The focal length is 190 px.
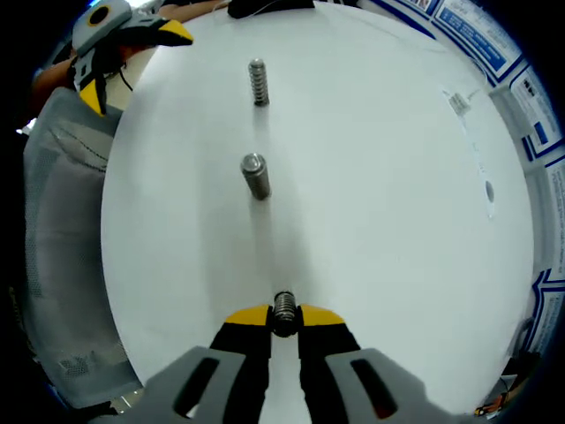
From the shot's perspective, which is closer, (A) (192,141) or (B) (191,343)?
(B) (191,343)

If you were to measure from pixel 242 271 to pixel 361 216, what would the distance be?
0.111 meters

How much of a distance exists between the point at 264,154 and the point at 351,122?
100 mm

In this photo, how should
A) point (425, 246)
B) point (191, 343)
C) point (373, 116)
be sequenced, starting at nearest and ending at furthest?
1. point (191, 343)
2. point (425, 246)
3. point (373, 116)

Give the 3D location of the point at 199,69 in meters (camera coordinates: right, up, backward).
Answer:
(-0.124, 0.216, -0.181)

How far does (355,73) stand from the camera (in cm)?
18.5

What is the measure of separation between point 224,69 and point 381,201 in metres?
0.254

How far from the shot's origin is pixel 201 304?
0.138 m

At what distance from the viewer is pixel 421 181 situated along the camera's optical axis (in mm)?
162

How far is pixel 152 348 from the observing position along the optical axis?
4.92 inches

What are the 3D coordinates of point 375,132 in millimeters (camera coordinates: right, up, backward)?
(96, 92, -168)

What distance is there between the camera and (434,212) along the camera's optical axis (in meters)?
0.157

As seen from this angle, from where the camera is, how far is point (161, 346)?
0.127 metres

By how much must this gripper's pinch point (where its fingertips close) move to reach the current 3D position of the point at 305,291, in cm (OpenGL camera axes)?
(1.2, 0.3, -1.7)

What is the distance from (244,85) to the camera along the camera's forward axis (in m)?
0.174

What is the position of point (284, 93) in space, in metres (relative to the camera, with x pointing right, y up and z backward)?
(-0.001, 0.139, -0.173)

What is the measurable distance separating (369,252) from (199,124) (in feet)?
0.686

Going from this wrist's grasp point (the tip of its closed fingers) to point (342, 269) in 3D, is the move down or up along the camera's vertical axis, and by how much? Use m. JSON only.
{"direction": "up", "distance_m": 0.019}

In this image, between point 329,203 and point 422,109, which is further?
point 422,109

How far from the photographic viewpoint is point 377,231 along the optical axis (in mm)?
152

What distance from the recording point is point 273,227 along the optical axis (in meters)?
0.150

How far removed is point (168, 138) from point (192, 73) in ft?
0.397

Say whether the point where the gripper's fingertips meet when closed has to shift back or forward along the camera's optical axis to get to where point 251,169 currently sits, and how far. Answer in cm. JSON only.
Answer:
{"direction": "back", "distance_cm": 2.7}

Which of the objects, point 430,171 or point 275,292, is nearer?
point 275,292

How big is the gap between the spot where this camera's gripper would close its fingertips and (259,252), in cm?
4.8

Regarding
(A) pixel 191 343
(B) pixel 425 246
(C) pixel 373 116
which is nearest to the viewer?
(A) pixel 191 343

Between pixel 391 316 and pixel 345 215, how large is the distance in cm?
11.0
